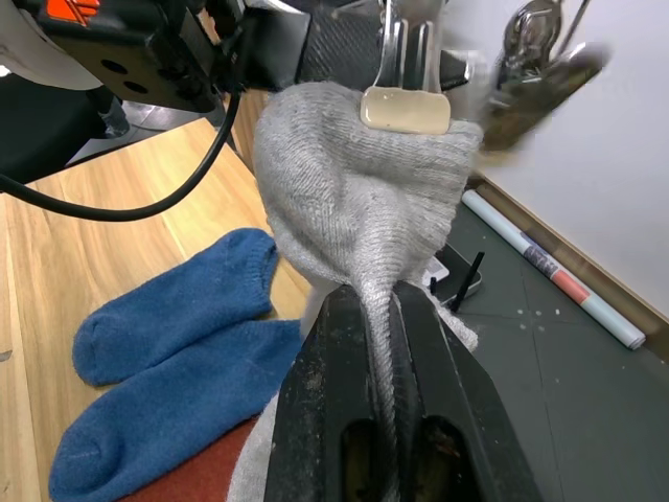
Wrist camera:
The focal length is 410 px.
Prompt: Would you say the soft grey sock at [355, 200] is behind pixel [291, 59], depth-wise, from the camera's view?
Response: No

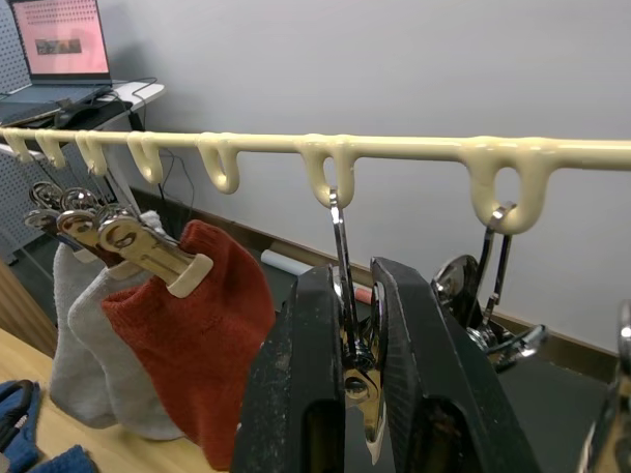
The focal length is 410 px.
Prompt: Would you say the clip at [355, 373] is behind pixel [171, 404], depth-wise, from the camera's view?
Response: No

